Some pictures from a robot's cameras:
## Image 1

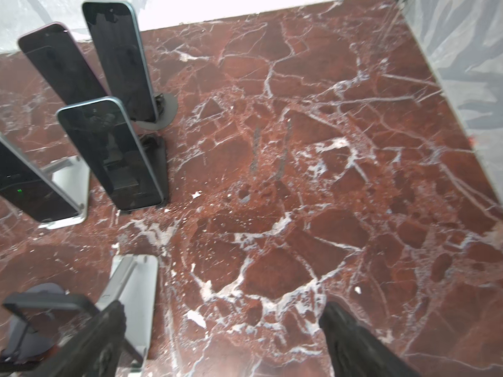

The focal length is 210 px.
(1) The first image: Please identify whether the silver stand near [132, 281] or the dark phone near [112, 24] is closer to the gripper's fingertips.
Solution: The silver stand
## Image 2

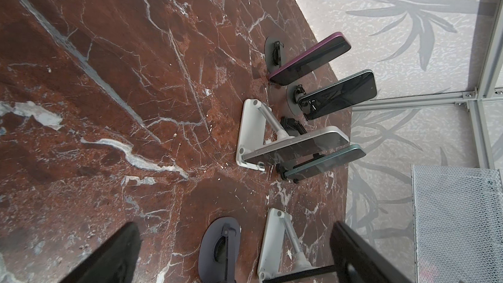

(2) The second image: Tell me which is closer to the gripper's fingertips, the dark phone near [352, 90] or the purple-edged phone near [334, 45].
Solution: The purple-edged phone
